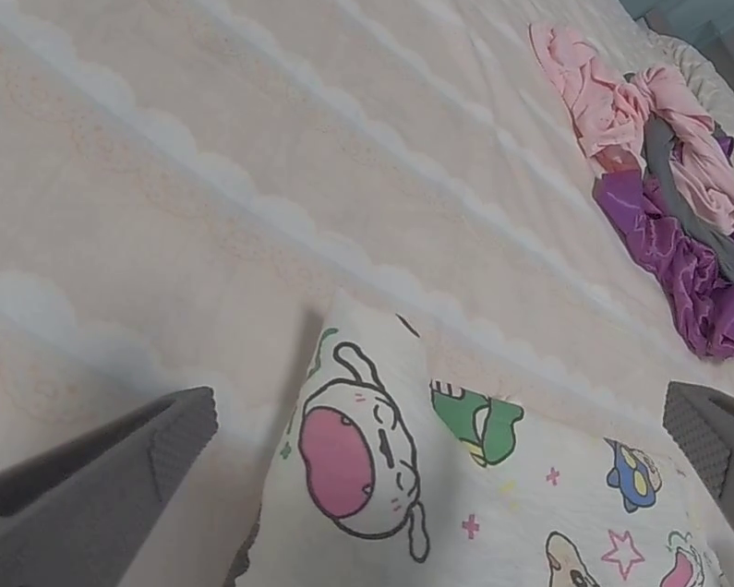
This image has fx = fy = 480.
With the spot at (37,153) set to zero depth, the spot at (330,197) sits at 70 millimeters.
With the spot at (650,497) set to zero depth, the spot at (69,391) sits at -99 millimeters.
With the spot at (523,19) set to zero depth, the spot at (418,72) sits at -152 millimeters.
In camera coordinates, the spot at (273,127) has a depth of 197 millimeters.
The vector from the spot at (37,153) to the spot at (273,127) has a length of 95 millimeters.
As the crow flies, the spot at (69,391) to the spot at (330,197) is 124 millimeters.
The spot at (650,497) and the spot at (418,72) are 280 millimeters apart.
